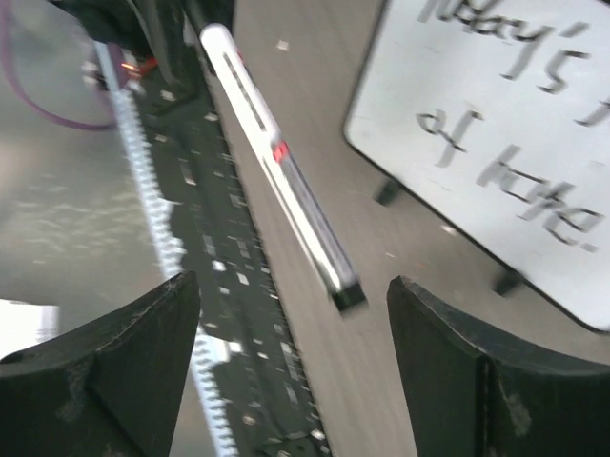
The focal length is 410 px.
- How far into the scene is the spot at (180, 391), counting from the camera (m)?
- I'd say 0.126 m.
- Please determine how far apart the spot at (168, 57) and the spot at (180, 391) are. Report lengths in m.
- Somewhere around 0.120 m.
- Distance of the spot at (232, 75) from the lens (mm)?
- About 132 mm from the camera.
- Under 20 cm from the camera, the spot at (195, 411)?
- No
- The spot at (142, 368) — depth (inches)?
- Somewhere near 3.8 in.
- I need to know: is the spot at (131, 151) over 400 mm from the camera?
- Yes
